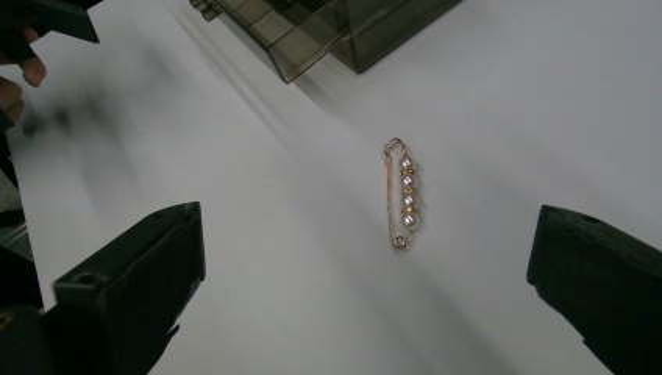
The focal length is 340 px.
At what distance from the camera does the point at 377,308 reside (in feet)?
0.623

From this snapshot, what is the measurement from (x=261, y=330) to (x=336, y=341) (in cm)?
4.6

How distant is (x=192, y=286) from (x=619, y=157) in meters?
0.234

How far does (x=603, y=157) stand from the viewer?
19.7cm

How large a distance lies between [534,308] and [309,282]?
4.79 inches

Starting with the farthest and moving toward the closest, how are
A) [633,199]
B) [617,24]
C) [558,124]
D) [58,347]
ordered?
[617,24]
[558,124]
[633,199]
[58,347]

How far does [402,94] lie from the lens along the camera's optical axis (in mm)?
255

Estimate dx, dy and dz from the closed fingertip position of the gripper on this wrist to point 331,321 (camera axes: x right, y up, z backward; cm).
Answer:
(-0.8, -7.0, -8.0)

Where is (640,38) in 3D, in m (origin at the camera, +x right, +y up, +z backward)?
(0.208, 0.100, -0.227)

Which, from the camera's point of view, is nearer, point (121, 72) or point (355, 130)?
point (355, 130)

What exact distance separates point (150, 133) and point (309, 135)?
14.9 cm

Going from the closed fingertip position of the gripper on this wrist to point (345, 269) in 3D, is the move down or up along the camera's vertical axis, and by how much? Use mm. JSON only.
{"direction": "down", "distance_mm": 43}

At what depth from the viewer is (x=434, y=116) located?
23.9 cm

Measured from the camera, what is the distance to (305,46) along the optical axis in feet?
0.748

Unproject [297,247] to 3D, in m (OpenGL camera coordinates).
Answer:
(-0.021, -0.039, -0.218)

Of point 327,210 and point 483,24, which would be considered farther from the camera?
point 483,24

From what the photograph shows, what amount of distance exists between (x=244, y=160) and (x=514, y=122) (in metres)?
0.192

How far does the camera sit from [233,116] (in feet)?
0.934

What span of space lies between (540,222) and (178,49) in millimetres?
365

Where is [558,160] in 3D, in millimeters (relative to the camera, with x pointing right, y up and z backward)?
(137, 16, -203)

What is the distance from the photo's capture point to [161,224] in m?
0.075

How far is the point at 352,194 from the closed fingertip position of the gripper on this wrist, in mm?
113

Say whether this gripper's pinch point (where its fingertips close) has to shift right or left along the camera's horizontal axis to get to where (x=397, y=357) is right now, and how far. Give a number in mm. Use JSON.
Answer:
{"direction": "right", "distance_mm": 26}

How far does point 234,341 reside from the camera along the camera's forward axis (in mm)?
200

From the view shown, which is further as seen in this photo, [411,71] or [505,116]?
[411,71]

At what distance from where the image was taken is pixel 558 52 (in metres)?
0.239

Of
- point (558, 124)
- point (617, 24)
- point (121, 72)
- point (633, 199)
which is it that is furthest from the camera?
point (121, 72)
